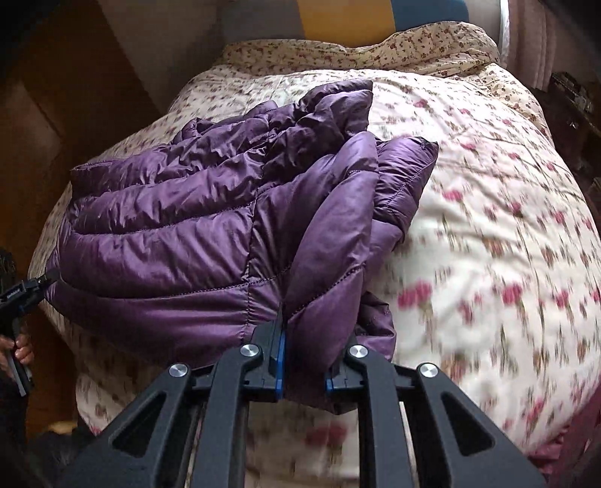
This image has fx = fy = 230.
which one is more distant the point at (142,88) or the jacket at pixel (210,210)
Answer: The point at (142,88)
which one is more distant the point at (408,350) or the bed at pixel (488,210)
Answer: The bed at pixel (488,210)
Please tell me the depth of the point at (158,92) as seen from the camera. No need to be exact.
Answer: Roughly 125cm
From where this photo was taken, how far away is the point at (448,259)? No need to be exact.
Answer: Roughly 17cm
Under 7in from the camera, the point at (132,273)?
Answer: Yep
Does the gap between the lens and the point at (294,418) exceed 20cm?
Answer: Nope
